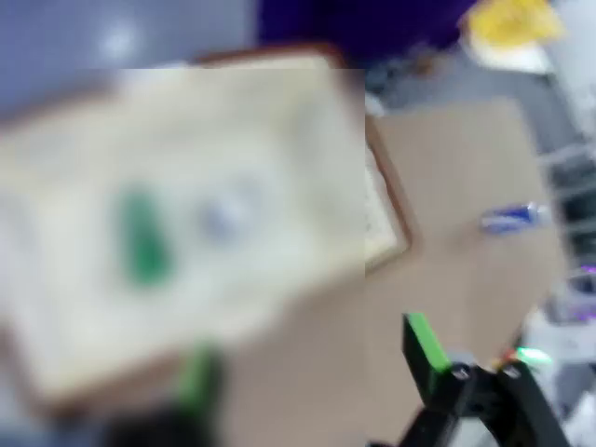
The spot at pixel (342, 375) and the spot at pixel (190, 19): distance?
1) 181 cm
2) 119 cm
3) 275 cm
1
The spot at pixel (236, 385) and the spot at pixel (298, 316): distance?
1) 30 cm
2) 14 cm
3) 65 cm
2
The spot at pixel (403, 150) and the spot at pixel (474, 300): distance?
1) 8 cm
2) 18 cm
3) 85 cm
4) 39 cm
4
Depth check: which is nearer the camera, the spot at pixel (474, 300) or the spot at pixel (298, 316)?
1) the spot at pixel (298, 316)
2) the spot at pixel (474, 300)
1
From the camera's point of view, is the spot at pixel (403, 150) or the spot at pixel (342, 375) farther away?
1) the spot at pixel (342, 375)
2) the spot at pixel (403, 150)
2
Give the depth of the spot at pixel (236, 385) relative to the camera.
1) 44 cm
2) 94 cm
1
